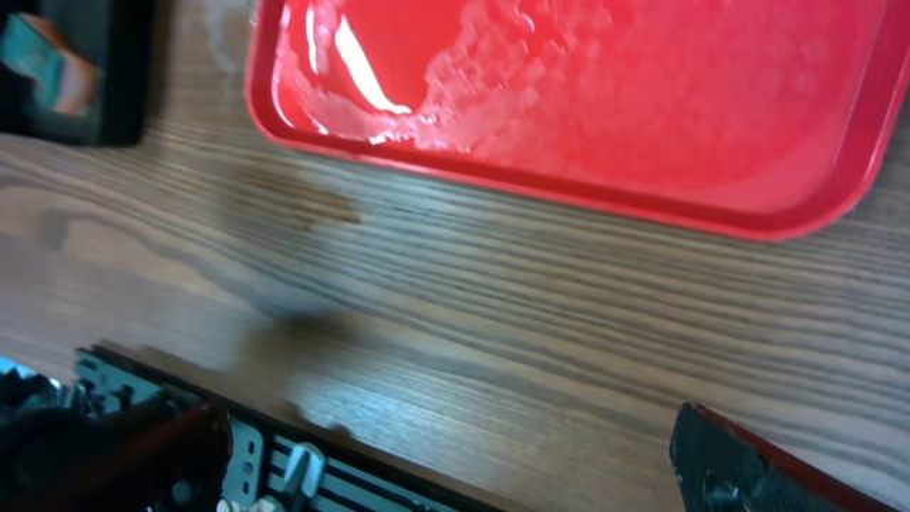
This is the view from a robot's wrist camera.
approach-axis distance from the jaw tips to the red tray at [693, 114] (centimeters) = 21
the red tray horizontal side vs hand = right
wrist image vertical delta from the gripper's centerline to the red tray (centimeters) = up by 3
